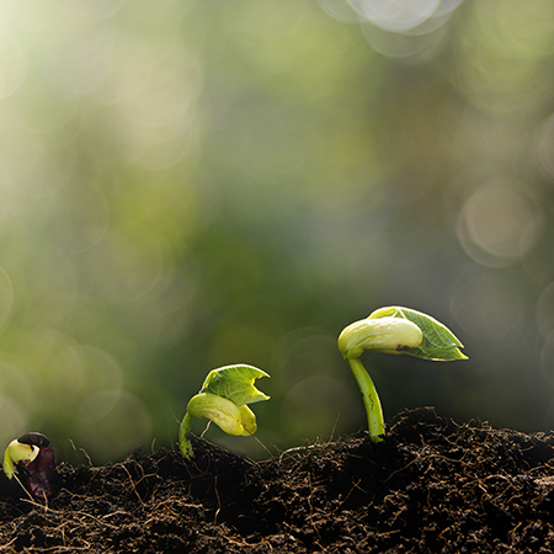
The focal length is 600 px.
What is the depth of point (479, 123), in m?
0.193
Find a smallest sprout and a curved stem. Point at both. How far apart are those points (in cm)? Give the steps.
Smallest sprout: pixel (224, 403), depth ≈ 14.7 cm
Curved stem: pixel (368, 400), depth ≈ 14.7 cm
Gap in the image plane ≈ 3.5 cm
Depth gap = 14.7 - 14.7 = 0.0 cm
Total distance = √(gap in the image plane² + depth gap²) = √(3.5² + 0.0²) = 3.5 cm
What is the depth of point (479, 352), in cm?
19.6
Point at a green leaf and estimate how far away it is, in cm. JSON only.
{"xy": [431, 335], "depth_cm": 14.2}
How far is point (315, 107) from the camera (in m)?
0.197
